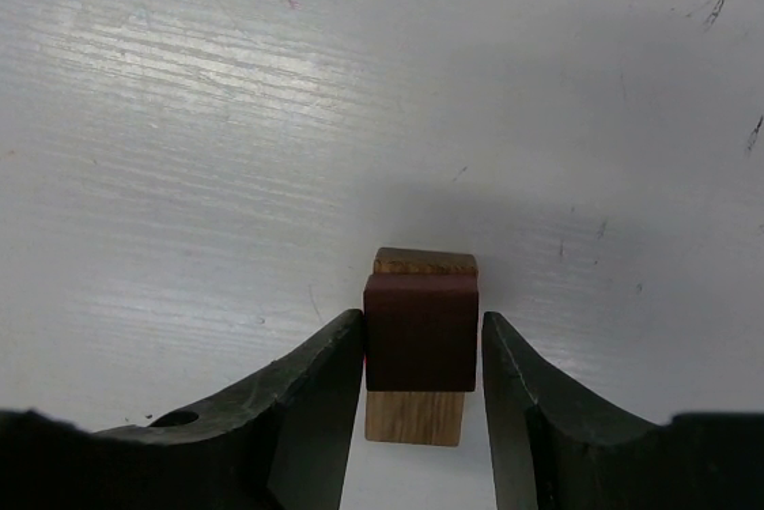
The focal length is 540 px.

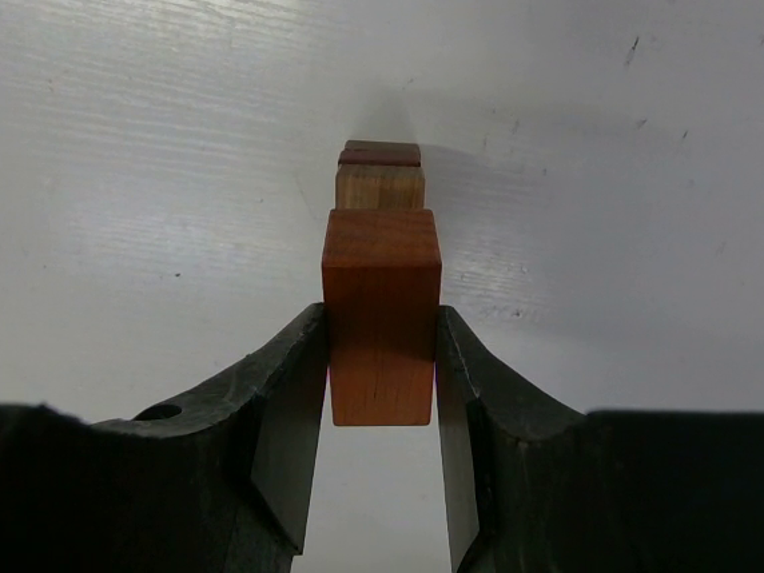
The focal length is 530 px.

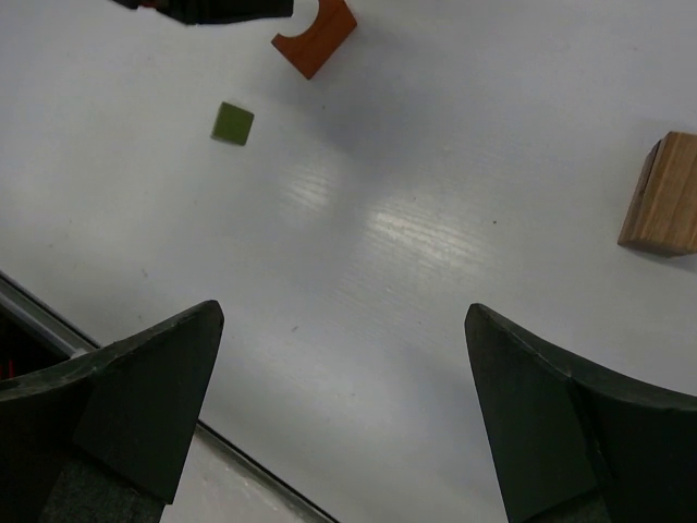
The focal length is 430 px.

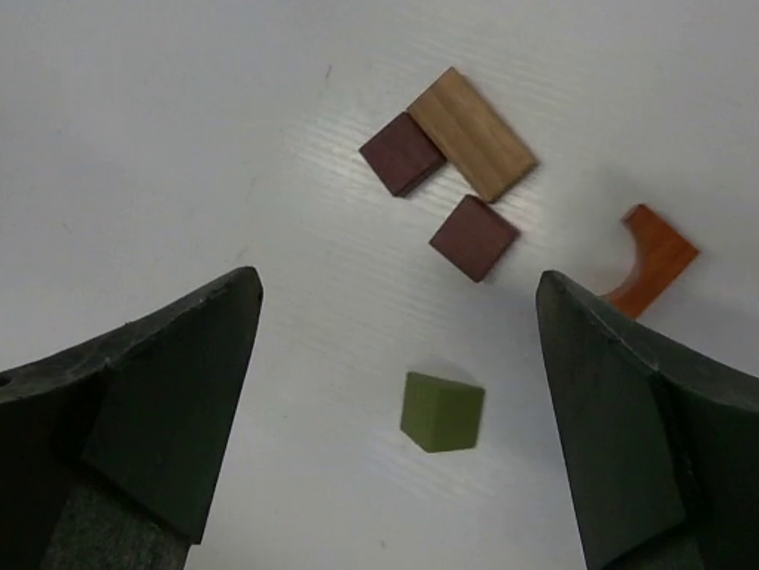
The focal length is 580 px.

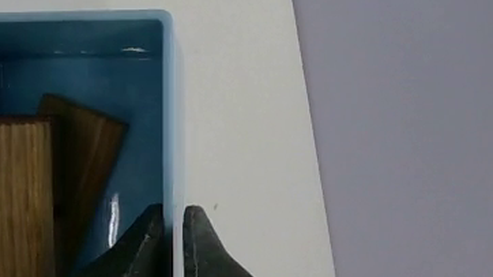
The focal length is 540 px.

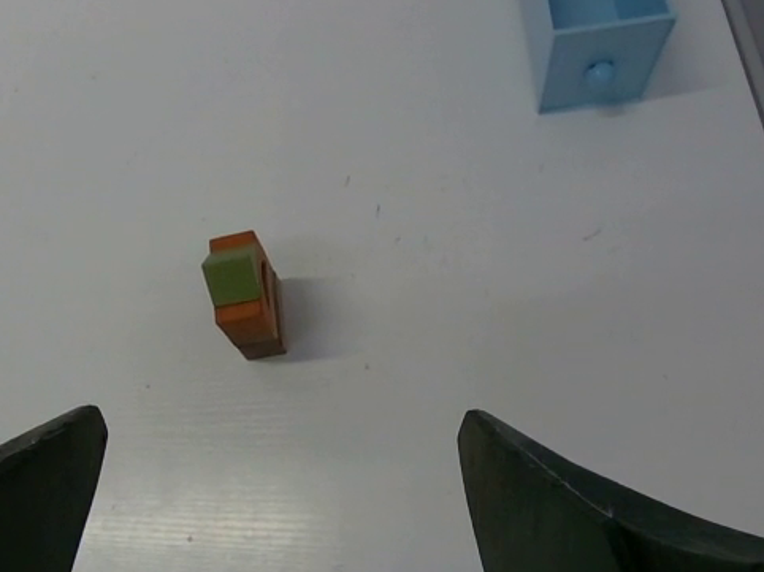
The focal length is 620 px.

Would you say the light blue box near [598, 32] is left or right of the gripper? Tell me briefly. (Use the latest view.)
For the light blue box near [598, 32], it's right.

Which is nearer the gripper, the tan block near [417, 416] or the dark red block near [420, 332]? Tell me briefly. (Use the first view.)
The closer one is the dark red block.

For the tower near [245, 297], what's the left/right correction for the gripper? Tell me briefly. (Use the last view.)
About 2.9 centimeters to the left.

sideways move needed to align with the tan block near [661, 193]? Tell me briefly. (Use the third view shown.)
Approximately 16.5 centimeters to the right.

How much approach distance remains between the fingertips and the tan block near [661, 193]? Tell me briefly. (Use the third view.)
It's 9.0 centimeters.

